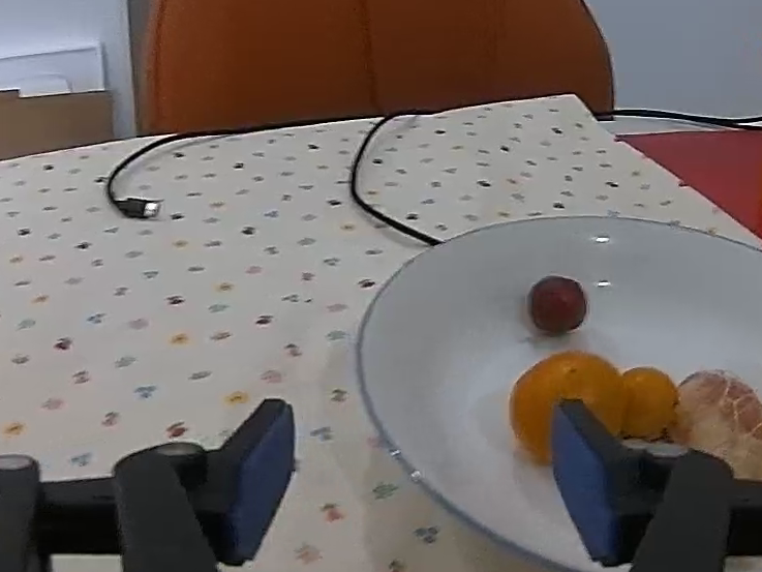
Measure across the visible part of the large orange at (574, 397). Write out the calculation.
Real span ≈ 3.8 cm
Opposite edges: (511, 425), (619, 378)
Apparent span = √((619 − 511)² + (425 − 378)²) = 118 px
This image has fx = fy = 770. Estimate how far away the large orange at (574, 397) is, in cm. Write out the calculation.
Distance from the camera = focal length × real span / apparent span = 770 × 3.8 / 118 = 24.8 cm
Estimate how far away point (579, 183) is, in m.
0.469
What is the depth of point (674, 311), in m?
0.317
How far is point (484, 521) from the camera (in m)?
0.186
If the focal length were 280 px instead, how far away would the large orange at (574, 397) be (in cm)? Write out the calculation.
Distance from the camera = focal length × real span / apparent span = 280 × 3.8 / 118 = 9.0 cm
